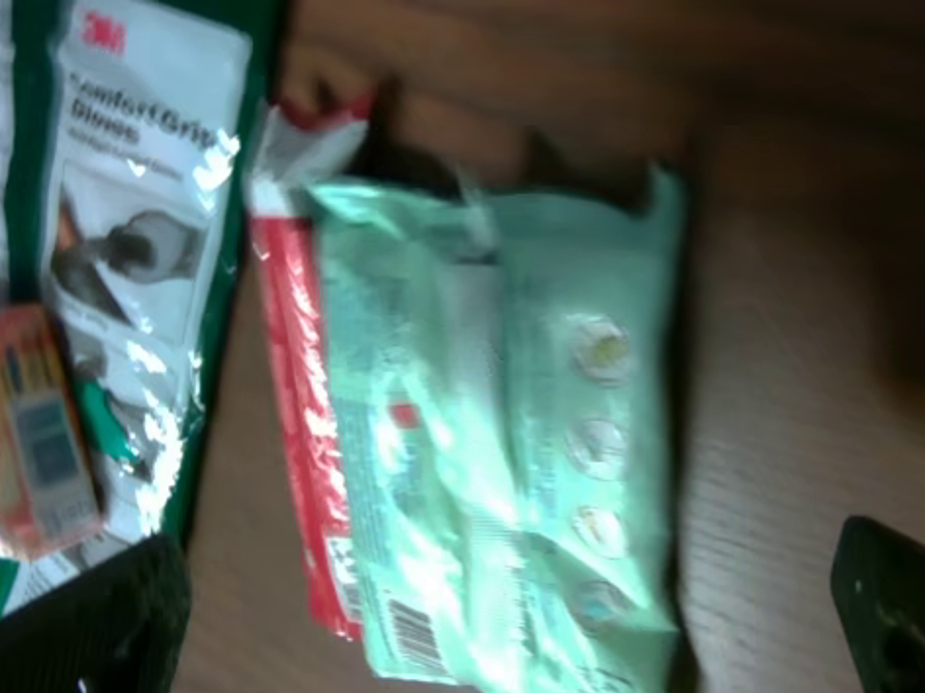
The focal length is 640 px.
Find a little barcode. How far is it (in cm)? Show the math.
Position in the image: (44, 431)
Edges: (35, 403), (58, 480)
Apparent size = √((58 - 35)² + (480 - 403)²) = 80 px
True size ≈ 2.4 cm
Distance = focal length × true size / apparent size = 640 × 2.4 / 80 = 19.2 cm
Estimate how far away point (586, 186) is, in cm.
13.4
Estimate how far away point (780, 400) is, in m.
0.126
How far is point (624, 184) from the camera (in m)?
0.130
